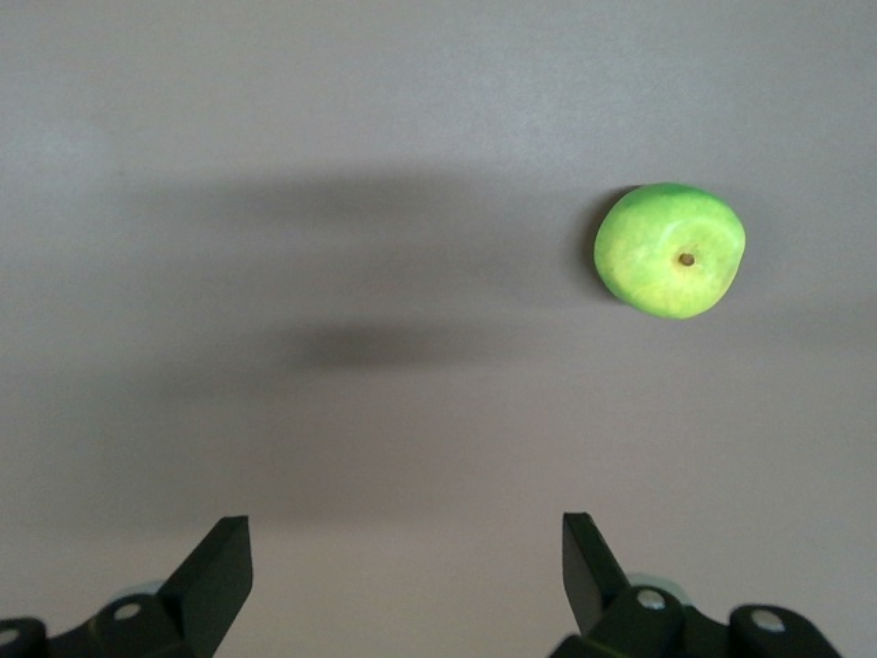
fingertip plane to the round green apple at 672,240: 14.1 centimetres
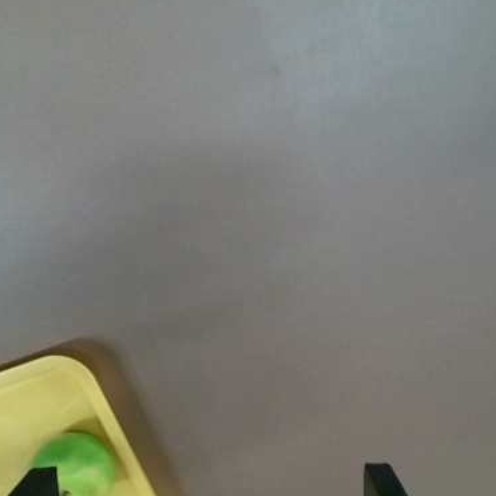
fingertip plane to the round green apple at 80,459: 30.7 centimetres
